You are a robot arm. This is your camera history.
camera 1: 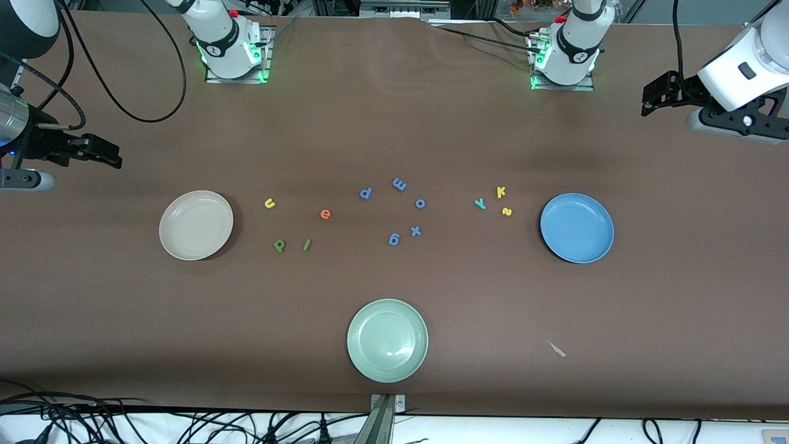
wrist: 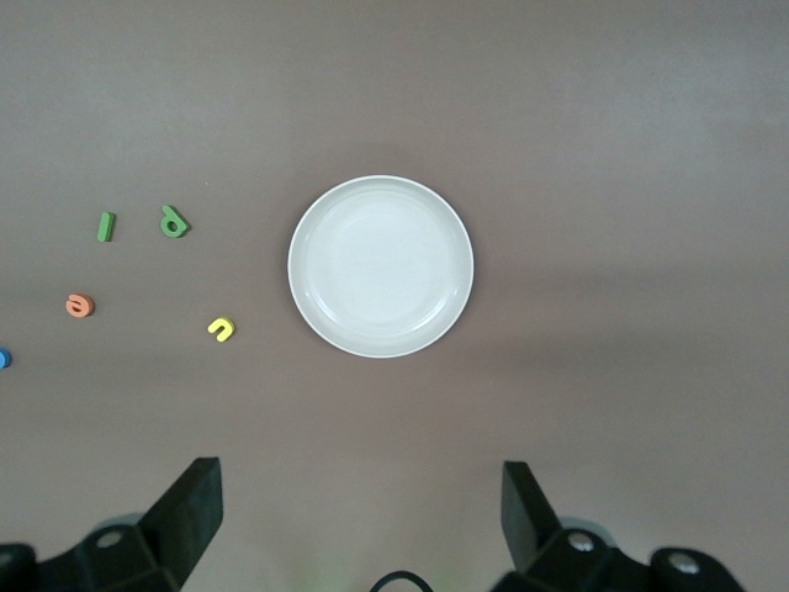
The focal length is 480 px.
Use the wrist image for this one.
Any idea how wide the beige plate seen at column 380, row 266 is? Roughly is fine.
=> 20 cm, roughly.
